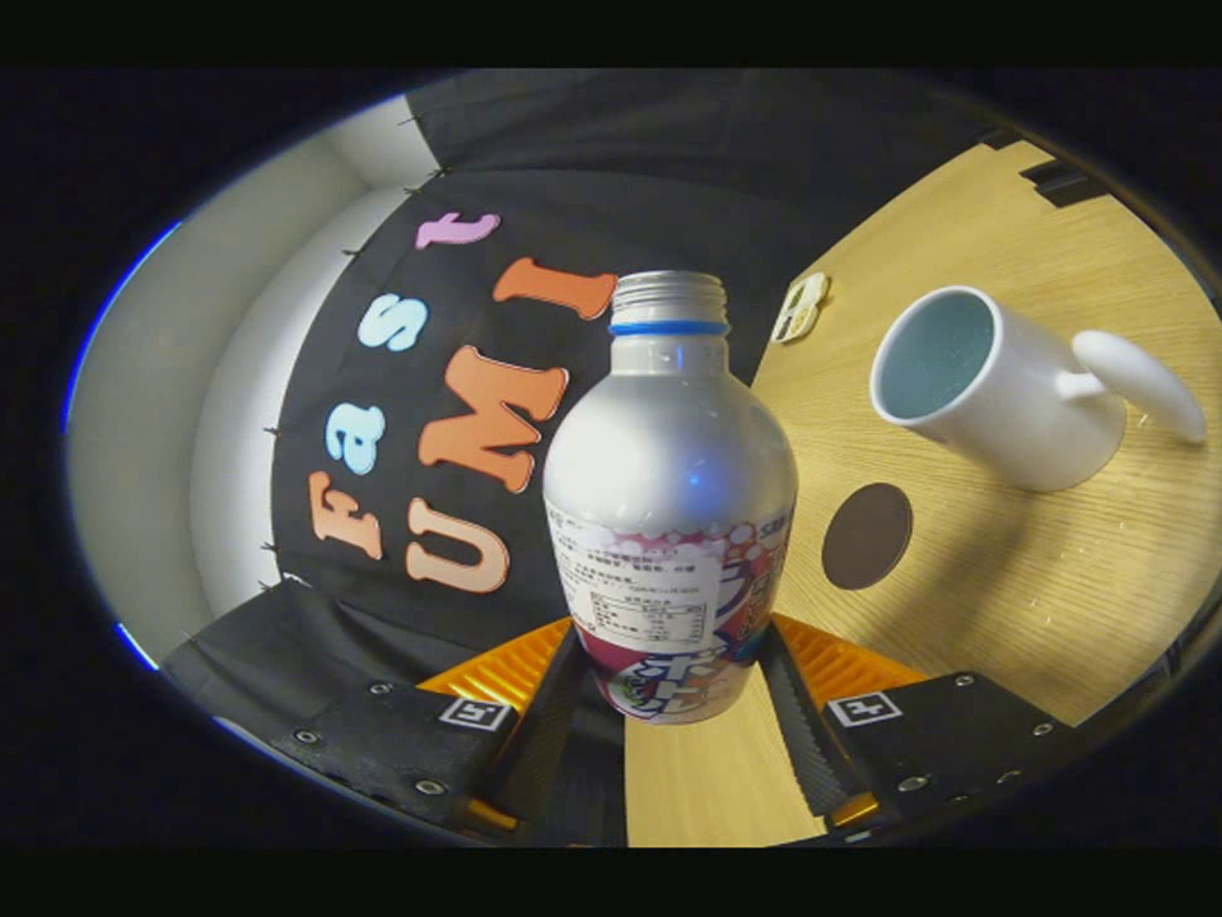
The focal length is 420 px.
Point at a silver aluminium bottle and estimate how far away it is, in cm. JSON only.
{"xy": [668, 484], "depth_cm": 8.2}
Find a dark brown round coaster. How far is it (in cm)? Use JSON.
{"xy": [866, 535], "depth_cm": 21.5}
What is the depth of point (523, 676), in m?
0.096
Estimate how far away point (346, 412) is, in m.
0.673
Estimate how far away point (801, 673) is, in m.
0.093
